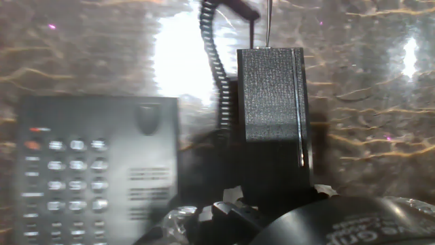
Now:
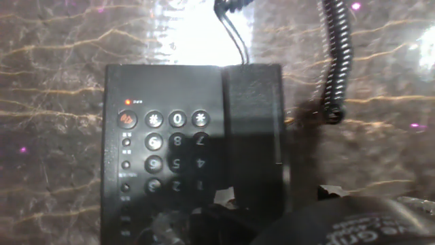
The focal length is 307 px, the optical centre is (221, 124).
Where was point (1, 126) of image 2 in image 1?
out of view
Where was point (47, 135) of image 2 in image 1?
out of view
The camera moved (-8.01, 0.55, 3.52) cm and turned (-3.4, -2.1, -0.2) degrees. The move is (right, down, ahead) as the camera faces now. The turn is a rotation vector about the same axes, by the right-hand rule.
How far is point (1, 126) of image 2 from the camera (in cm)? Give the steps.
Match in image 1: out of view, so can't triangulate
Estimated depth ≈ 26.5 cm
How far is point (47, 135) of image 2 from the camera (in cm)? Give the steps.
Match in image 1: out of view, so can't triangulate
Estimated depth ≈ 26.8 cm
